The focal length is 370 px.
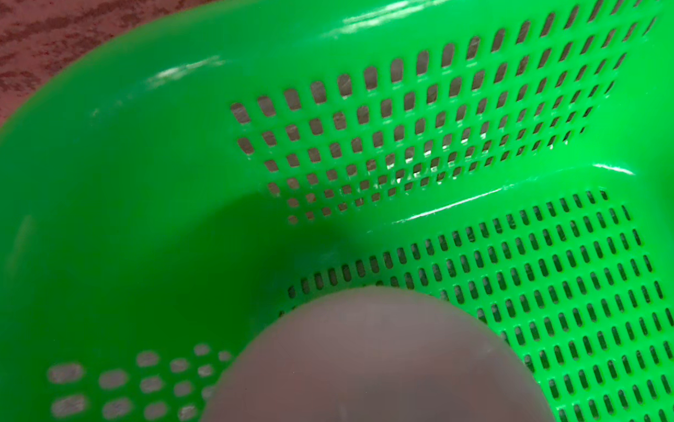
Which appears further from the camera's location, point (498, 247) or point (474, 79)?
point (498, 247)

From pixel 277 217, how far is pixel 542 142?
4.51 inches

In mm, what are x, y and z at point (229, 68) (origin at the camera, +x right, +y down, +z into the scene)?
(-25, -32, 96)

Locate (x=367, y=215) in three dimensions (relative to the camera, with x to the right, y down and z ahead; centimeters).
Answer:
(1.5, 0.3, 16.3)

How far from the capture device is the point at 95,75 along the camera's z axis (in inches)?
3.71

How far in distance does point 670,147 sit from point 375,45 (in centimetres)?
13.8

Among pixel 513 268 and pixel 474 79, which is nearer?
pixel 474 79

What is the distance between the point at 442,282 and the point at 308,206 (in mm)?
67

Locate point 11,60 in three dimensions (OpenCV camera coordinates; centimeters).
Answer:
(-14.9, -6.4, 19.6)

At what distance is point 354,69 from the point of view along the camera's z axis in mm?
100

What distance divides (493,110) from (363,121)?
0.152 ft

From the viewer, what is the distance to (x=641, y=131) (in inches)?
5.71

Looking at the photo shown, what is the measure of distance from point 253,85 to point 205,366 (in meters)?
0.094

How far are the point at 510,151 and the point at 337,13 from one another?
0.096 metres

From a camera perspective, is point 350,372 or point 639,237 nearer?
point 350,372

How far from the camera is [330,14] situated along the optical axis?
0.093 metres

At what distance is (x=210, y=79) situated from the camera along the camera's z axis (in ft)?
0.317

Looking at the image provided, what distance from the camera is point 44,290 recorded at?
0.094 metres

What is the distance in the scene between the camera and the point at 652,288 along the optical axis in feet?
0.483

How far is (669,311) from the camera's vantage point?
5.69 inches

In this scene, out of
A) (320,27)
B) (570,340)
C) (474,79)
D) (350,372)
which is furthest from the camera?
(570,340)

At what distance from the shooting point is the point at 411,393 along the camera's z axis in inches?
2.50

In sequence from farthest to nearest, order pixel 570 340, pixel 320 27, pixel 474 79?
pixel 570 340 > pixel 474 79 > pixel 320 27
